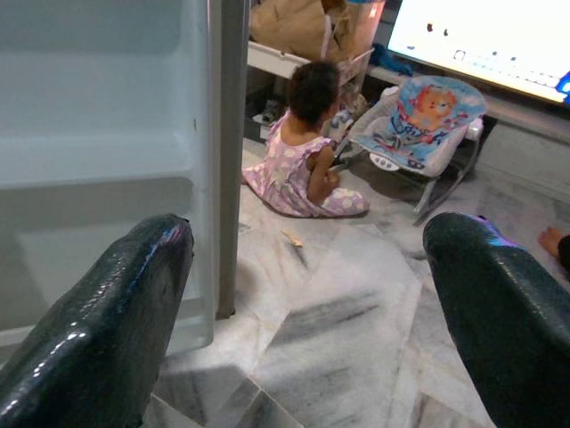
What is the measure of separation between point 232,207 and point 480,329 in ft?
1.447

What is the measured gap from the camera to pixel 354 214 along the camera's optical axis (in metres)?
1.332

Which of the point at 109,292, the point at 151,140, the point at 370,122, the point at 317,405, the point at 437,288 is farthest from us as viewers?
the point at 370,122

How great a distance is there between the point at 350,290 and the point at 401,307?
0.502ft

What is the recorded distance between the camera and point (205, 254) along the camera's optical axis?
45.7 cm

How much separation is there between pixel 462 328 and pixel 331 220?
1216mm

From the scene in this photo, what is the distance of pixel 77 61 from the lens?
33.7 cm

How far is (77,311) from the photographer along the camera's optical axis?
0.062 meters

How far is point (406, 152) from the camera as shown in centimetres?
138.9

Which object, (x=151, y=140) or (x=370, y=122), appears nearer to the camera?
(x=151, y=140)

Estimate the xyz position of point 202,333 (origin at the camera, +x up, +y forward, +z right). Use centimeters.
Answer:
(-18.9, 55.8, -12.6)

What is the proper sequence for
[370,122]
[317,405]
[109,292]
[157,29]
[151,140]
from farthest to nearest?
[370,122]
[317,405]
[151,140]
[157,29]
[109,292]

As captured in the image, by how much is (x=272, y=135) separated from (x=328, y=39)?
405 millimetres

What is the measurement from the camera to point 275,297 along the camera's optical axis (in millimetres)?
1023

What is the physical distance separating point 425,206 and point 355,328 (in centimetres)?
67.2

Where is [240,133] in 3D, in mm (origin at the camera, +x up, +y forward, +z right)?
(91, 425, -52)

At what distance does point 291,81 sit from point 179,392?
0.861 m

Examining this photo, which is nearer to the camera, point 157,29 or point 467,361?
point 467,361

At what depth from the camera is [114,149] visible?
0.380 metres

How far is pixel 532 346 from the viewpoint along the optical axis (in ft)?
0.207

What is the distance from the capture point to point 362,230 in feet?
4.204

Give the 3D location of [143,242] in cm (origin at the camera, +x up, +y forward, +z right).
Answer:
(-0.7, 7.9, -3.1)
